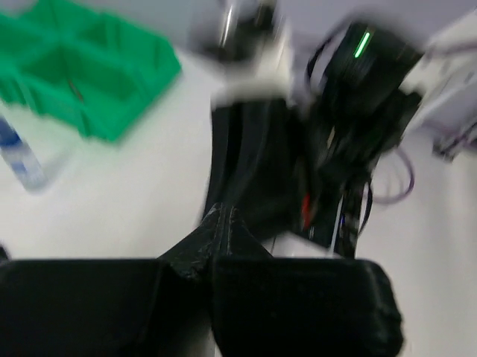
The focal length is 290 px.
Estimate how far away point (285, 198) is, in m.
0.199
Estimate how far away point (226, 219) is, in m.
0.122
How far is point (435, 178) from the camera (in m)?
0.600
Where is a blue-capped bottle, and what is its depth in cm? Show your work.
Position in the image: (16, 152)
Opposite edges: (7, 162), (29, 146)
Size in the image = √((29 − 7)² + (162 − 146)²) = 27 px
Physical size ≈ 3.2 cm
Depth = focal length × physical size / size in the image = 290 × 3.2 / 27 = 34.4 cm
